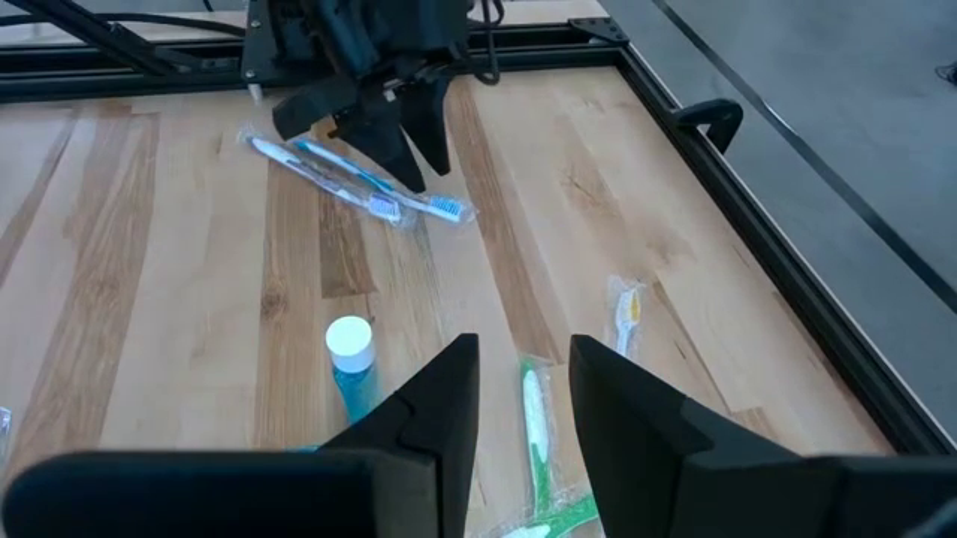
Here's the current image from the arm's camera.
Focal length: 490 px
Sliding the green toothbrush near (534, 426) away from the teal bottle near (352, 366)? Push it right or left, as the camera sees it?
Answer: right
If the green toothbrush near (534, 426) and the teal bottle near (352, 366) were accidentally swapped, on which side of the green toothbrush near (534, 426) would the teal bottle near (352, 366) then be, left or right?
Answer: right
